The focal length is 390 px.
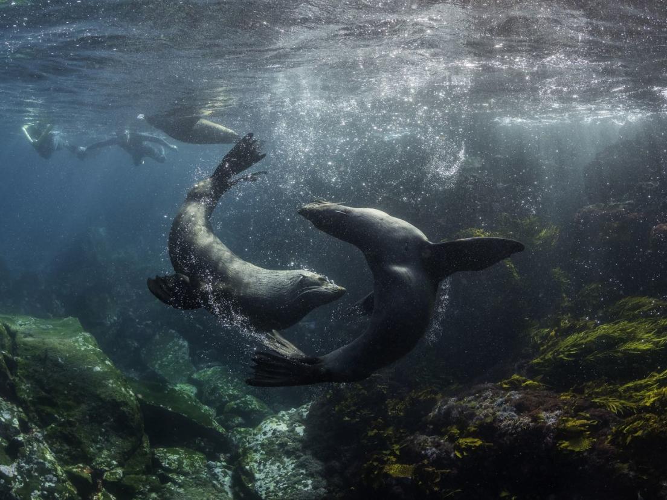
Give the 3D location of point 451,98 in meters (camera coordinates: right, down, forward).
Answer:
(6.03, -7.77, 19.98)

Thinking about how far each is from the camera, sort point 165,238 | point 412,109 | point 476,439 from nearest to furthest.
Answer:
point 476,439 → point 412,109 → point 165,238

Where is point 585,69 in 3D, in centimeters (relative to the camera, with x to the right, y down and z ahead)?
(924, -661, 1422)

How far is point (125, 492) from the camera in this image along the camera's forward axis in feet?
19.8

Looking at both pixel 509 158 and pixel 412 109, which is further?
pixel 412 109

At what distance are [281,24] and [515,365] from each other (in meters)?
10.1

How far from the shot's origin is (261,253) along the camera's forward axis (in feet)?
53.5

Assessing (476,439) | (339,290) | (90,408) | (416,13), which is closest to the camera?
(339,290)

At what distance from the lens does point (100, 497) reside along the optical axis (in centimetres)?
569

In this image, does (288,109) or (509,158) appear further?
(288,109)

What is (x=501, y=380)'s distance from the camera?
6564 millimetres

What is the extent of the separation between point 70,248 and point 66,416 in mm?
27825

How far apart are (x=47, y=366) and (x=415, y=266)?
730 cm

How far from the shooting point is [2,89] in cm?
1833

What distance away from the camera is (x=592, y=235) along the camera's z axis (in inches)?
427

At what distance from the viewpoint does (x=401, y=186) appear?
46.6 feet

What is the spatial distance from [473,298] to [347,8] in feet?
25.2

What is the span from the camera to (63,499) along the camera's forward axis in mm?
5271

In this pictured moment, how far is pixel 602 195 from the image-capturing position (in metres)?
16.8

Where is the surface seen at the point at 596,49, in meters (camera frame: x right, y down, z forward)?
(7.98, -6.07, 11.77)

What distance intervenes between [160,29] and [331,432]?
1126 centimetres

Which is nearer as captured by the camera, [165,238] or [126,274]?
[126,274]

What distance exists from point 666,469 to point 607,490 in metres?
0.58
